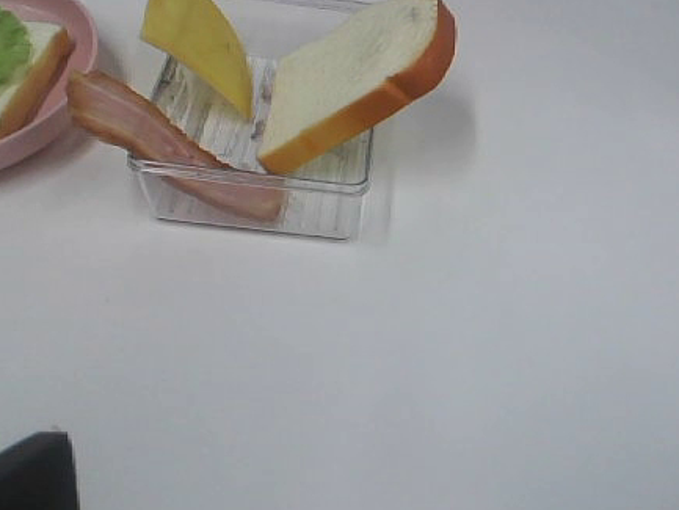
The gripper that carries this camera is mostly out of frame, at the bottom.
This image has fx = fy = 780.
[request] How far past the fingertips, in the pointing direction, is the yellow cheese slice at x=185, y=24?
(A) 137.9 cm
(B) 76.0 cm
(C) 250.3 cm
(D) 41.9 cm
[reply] (D) 41.9 cm
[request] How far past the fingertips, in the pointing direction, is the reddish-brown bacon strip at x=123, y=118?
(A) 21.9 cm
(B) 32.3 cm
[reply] (B) 32.3 cm
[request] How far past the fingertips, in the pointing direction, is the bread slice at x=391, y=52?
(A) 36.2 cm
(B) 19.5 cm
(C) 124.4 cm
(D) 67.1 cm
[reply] (A) 36.2 cm
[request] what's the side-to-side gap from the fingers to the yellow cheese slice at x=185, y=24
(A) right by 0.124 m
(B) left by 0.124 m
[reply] (B) left by 0.124 m
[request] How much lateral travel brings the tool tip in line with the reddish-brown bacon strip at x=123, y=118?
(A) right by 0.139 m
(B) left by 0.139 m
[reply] (B) left by 0.139 m
